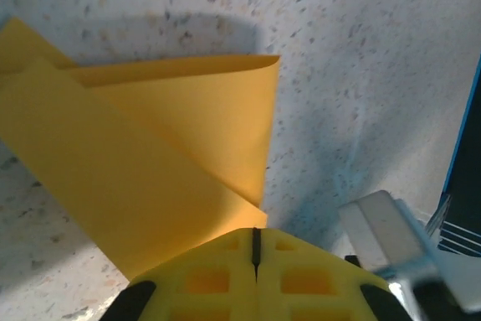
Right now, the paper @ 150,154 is 4 centimetres from the gripper tips.
